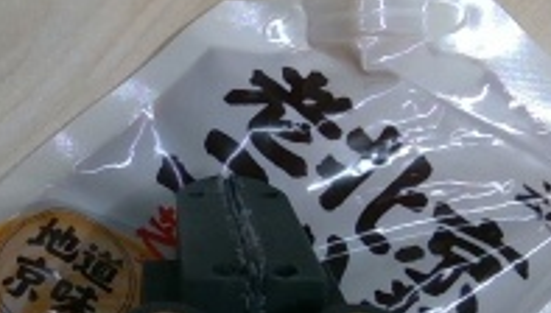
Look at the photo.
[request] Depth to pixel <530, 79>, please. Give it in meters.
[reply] roughly 0.145 m
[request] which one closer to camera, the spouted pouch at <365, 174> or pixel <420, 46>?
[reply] the spouted pouch at <365, 174>
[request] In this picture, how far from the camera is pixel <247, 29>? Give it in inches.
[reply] roughly 4.3 in
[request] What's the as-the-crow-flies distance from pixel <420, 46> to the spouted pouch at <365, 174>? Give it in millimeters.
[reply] roughly 36 mm
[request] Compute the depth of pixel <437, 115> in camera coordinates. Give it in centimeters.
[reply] roughly 13.4 cm
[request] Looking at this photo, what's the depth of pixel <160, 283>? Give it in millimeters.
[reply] roughly 81 mm
